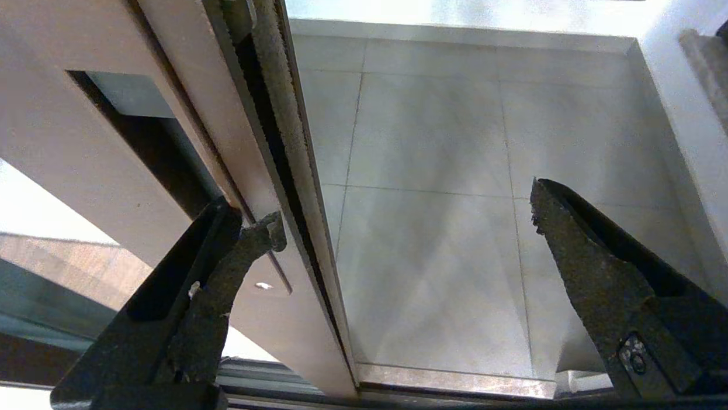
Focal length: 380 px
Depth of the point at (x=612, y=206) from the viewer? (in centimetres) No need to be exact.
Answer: 126 cm
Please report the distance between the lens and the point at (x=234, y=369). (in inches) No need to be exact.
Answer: 42 in
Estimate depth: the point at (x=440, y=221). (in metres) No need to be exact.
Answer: 1.26 m
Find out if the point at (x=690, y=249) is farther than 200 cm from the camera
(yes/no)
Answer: no
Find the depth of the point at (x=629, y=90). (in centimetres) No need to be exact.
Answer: 149 cm
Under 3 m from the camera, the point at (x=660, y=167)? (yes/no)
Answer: yes
